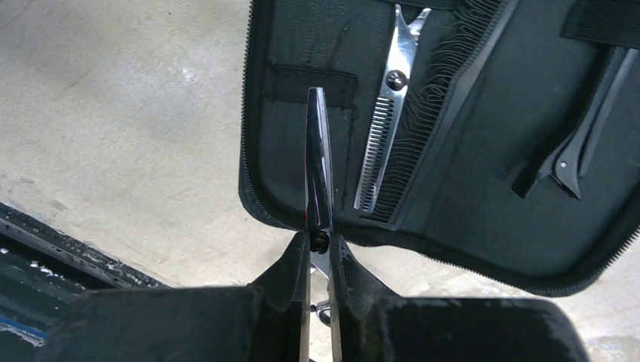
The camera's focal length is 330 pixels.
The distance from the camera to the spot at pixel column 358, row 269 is 9.8 cm.
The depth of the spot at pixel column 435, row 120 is 15.5 cm.
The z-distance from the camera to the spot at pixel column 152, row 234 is 19.9 cm.
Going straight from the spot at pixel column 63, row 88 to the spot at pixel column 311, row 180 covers 13.4 cm.
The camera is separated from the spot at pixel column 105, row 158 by 17.5 cm.
